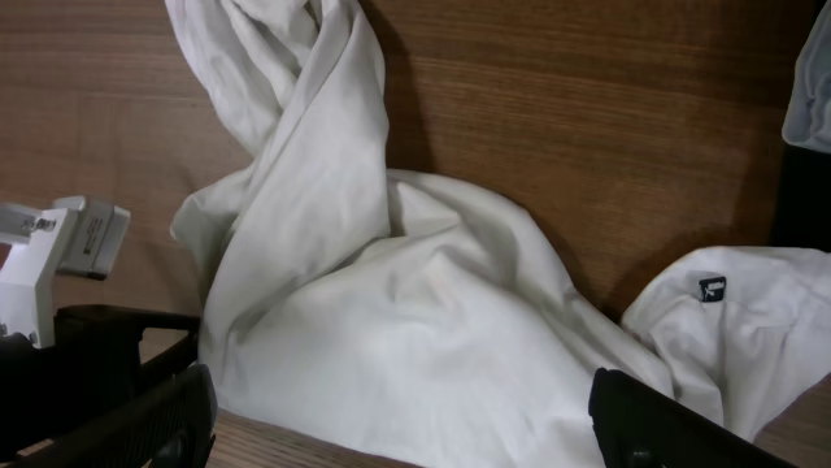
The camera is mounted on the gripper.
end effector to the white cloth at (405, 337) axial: 4.7 inches.
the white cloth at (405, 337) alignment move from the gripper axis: Left: 0.2 inches, down: 3.2 inches.
